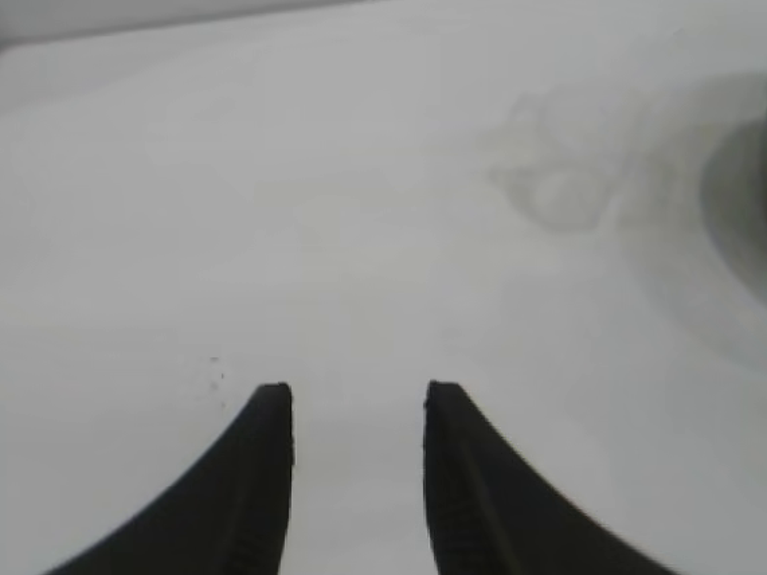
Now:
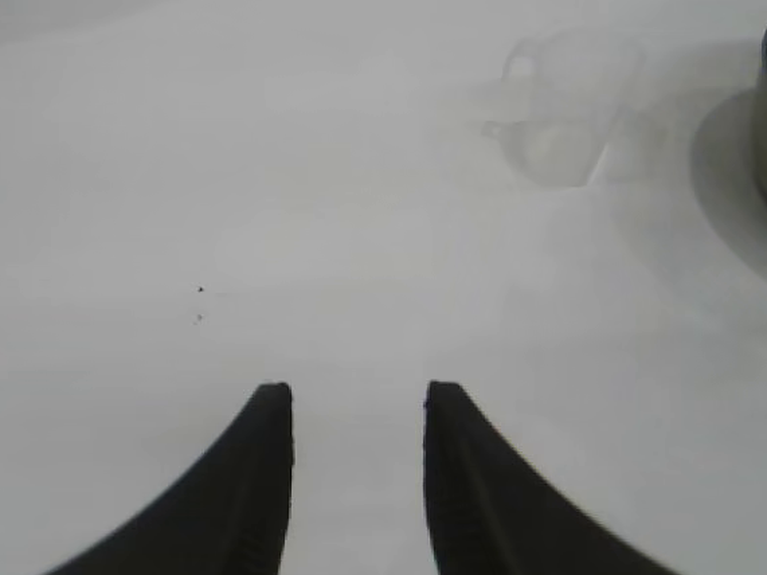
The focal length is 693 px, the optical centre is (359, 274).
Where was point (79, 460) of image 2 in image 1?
hidden
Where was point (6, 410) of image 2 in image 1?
[26, 501]
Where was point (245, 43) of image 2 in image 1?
[244, 102]
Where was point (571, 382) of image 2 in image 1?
[597, 440]
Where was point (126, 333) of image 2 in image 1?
[143, 412]
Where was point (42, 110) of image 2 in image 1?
[46, 183]
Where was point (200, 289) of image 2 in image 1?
[215, 361]
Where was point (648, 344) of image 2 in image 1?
[672, 395]
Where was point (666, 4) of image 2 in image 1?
[663, 37]
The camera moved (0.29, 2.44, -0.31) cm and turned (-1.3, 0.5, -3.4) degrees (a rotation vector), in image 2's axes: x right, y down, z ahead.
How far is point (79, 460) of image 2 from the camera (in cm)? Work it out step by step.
Match in image 1: hidden, so can't triangulate
Estimated depth ~ 31.1 cm
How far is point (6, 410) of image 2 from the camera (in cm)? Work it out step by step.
Match in image 1: (26, 501)
Lens distortion: small
With the camera's turn undone = (26, 501) rotated by (1.3, -0.5, 3.4) degrees = (8, 464)
Shift in y = 464 - 410 = 54 px
Pixels from centre = 464 - 274 = 190 px
Depth = (focal length * move down - pixels from centre * move ahead) / shift = (693 * 2.44 - 190 * (-0.31)) / 54 = (1690.92 - (-58.9)) / 54 = 1749.82 / 54 = 32.4 cm
